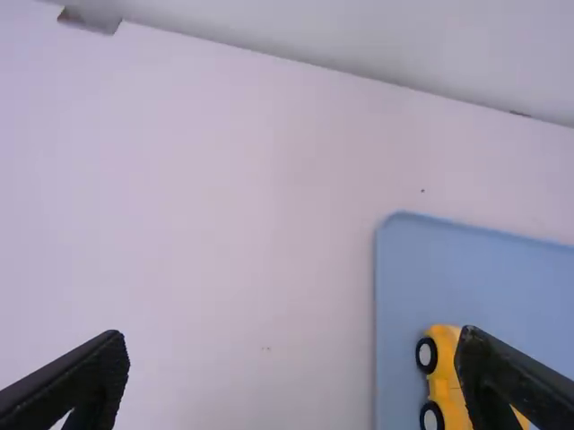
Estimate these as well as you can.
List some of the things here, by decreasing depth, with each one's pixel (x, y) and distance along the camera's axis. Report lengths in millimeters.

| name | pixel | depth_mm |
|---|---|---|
| blue tray | [430, 270] | 333 |
| yellow toy car | [445, 408] | 252 |

